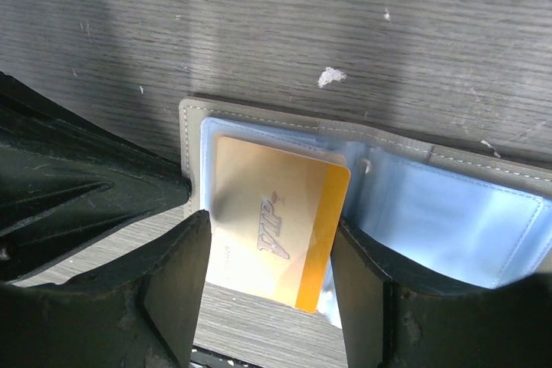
The card holder at pixel (485, 172) has a depth from the camera of one hundred twenty-two millimetres.
The Euclidean distance from the gripper fingertips to the gold card at pixel (278, 208) is fifteen millimetres.
To center on the card holder at pixel (485, 172), the arm must translate right.
